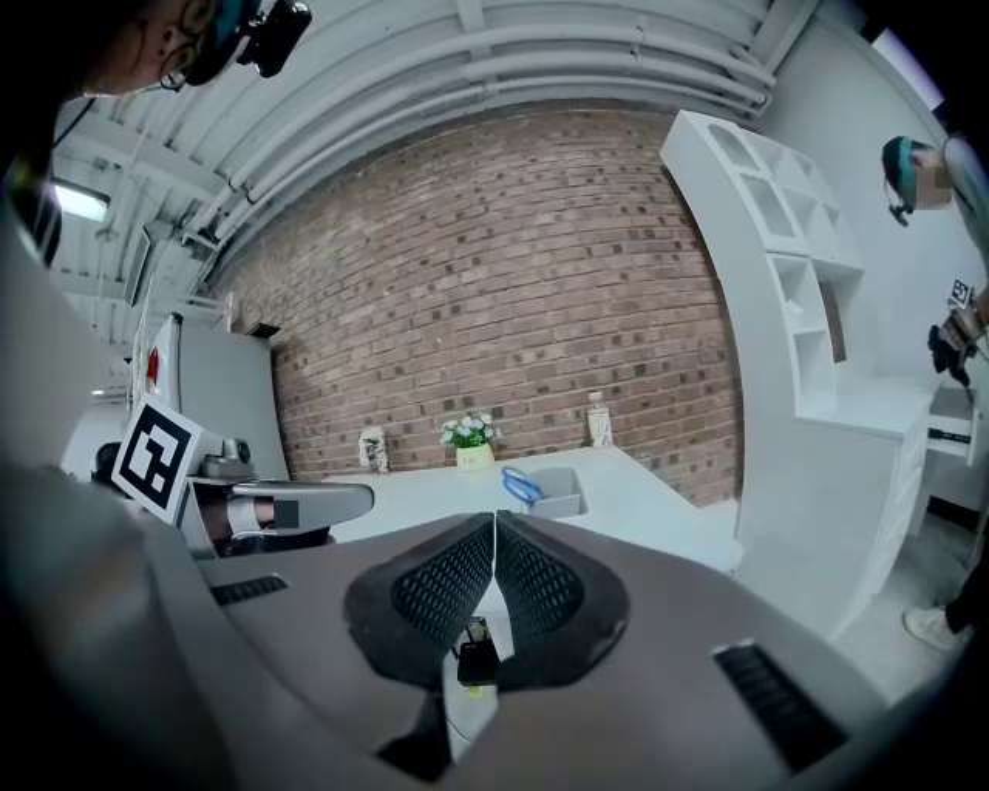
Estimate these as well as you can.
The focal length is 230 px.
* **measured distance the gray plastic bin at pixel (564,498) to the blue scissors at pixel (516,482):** 7.6 centimeters
